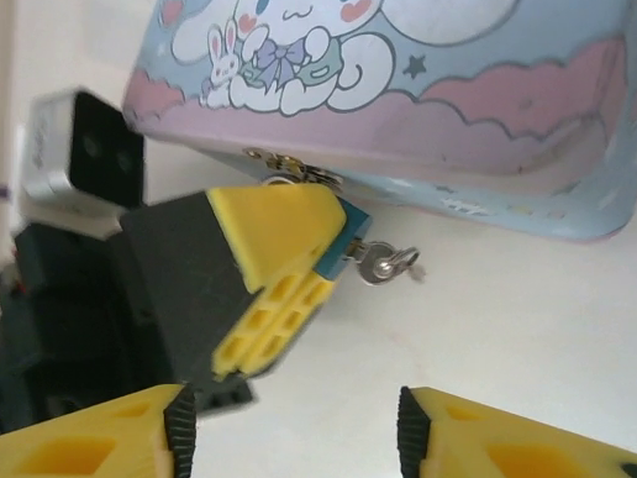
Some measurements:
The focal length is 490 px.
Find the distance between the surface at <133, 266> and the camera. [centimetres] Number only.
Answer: 14.8
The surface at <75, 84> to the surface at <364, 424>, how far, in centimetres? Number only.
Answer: 42.1
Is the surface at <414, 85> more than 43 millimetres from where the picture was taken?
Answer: Yep
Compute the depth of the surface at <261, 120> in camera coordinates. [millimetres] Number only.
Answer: 139
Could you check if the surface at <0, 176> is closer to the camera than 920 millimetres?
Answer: Yep
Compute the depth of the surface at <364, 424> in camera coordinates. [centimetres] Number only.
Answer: 22.4
